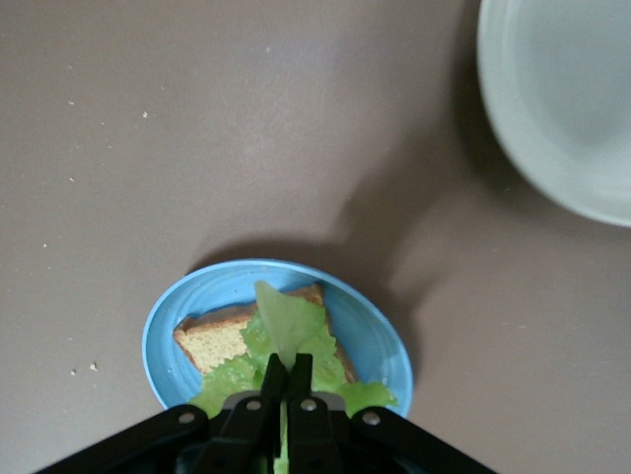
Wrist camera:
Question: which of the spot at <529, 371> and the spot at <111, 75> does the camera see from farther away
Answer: the spot at <529, 371>

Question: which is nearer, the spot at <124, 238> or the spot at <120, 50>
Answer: the spot at <120, 50>

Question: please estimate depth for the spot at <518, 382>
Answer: 11.4 inches

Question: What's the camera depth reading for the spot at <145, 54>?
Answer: 9.0 inches

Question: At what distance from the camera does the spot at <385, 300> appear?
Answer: 10.9 inches

